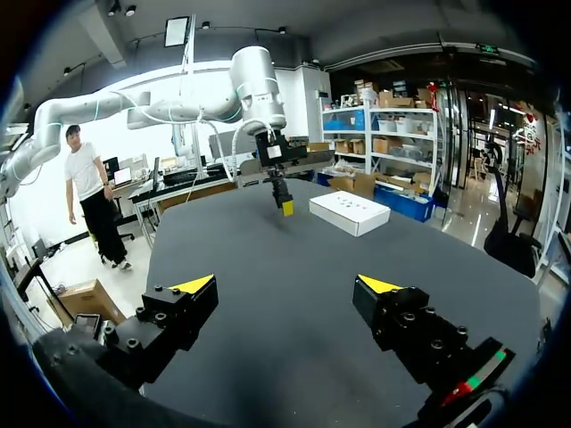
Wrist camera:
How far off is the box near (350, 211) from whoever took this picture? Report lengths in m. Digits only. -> 0.470
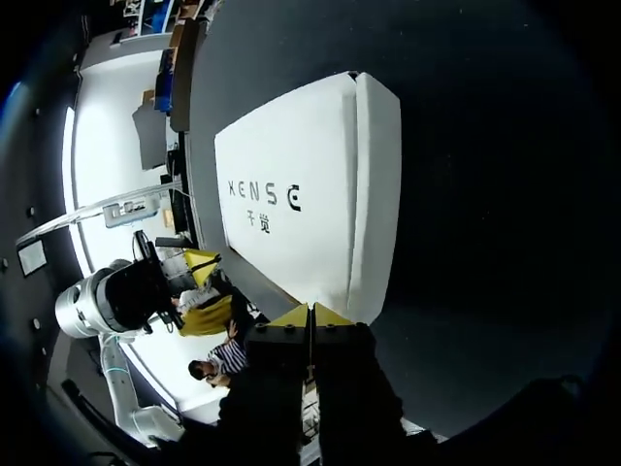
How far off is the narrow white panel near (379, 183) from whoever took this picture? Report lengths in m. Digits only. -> 0.077
